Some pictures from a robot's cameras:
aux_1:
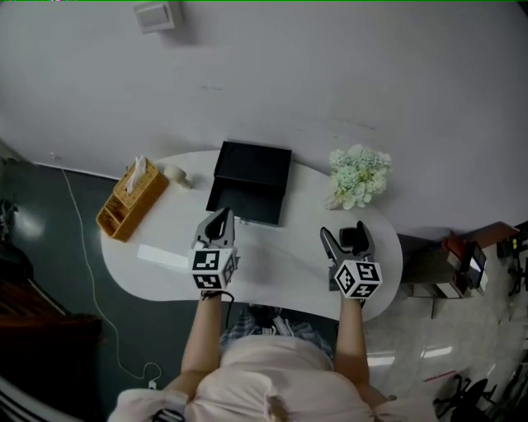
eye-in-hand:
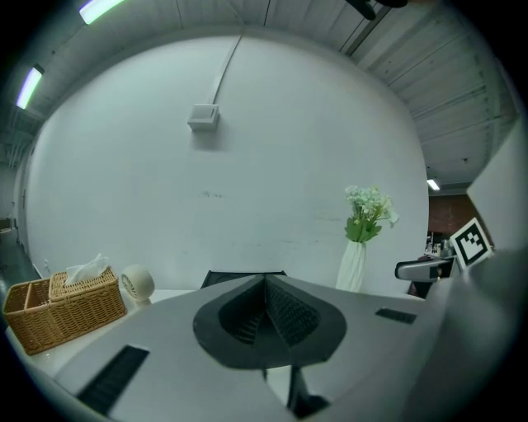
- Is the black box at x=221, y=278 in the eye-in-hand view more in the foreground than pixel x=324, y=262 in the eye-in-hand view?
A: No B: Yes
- B
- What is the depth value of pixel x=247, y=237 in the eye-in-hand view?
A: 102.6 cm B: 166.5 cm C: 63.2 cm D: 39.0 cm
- D
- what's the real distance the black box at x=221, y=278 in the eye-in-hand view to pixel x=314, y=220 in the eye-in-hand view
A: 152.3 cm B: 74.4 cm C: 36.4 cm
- C
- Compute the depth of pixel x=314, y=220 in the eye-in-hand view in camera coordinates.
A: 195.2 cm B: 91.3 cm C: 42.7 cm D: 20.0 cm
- C
